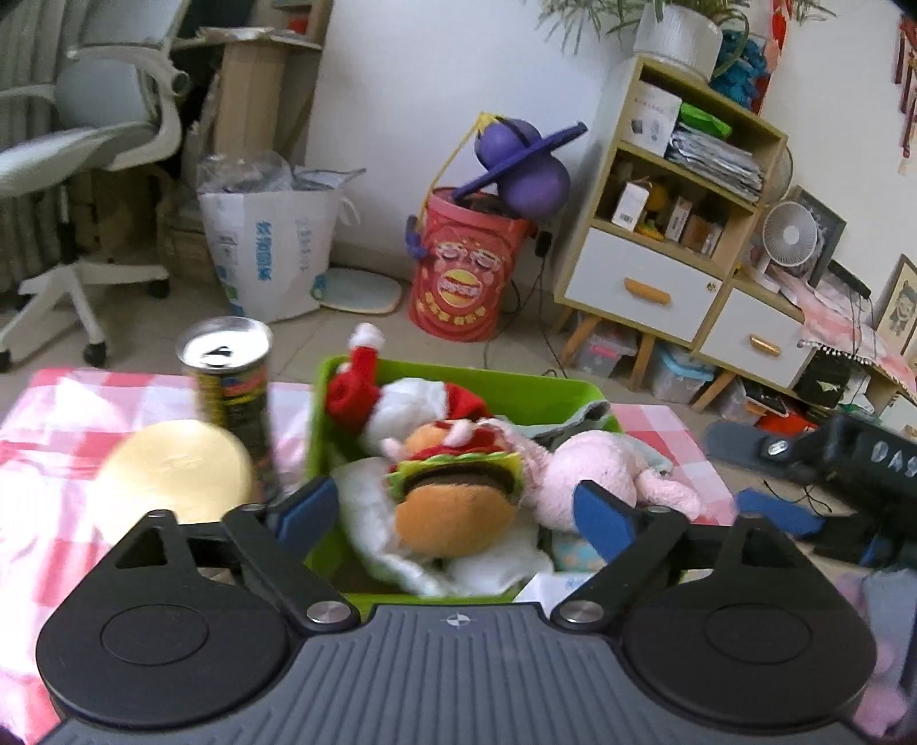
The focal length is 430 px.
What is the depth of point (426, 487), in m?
0.212
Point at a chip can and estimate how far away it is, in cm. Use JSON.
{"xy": [232, 395], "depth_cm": 20.9}
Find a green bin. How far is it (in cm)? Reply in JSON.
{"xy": [516, 389], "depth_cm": 36.9}
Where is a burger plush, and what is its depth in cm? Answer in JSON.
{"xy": [459, 499], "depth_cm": 20.7}
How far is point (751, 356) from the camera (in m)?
0.932
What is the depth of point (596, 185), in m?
0.783
